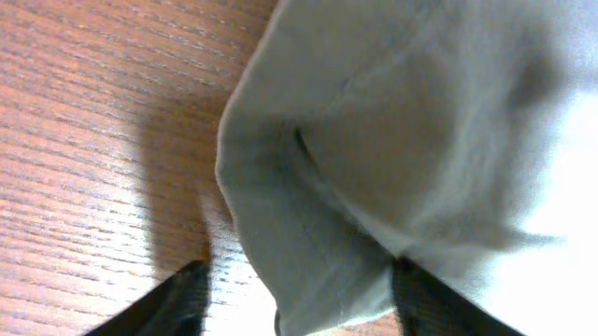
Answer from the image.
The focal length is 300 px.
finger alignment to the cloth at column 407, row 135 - Right: 34 mm; up: 39 mm.
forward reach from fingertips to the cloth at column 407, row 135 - 20 mm.
